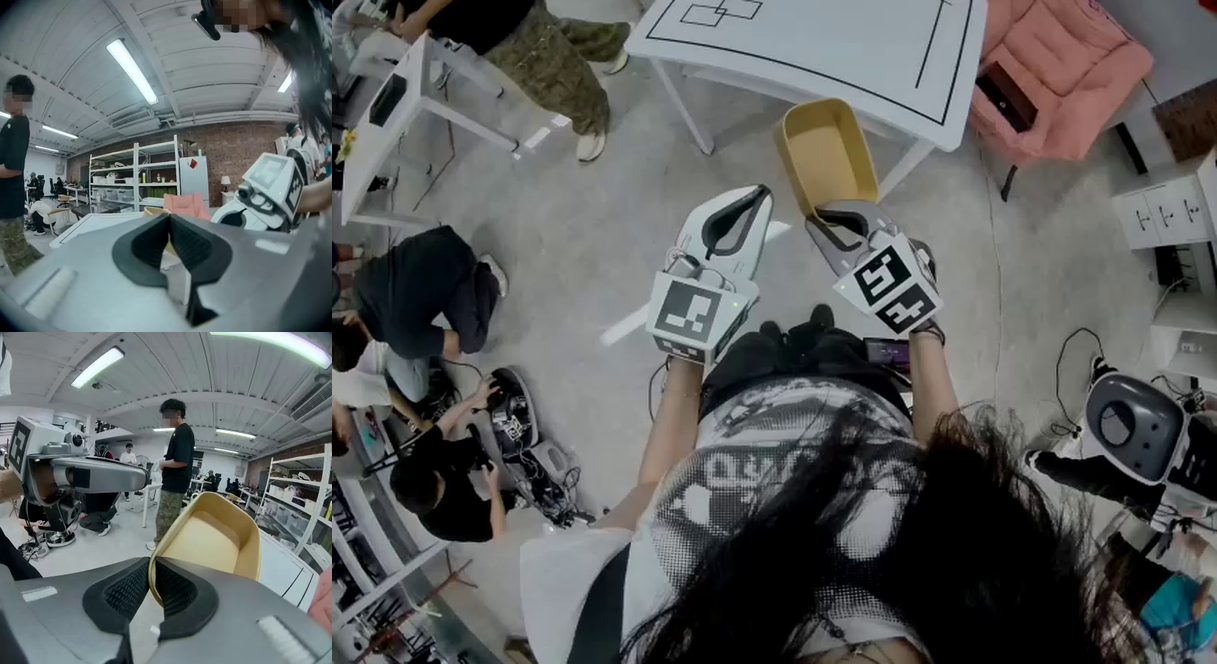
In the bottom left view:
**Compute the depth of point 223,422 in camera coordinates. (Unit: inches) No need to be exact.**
Depth: 117 in.

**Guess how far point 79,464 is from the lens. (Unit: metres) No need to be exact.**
Its depth is about 0.09 m.

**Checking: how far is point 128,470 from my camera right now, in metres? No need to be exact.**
0.11 m or so.

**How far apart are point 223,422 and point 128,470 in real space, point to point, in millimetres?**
4264 mm or so.

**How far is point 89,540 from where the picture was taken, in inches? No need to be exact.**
Somewhere near 51 in.

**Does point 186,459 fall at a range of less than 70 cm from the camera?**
nope

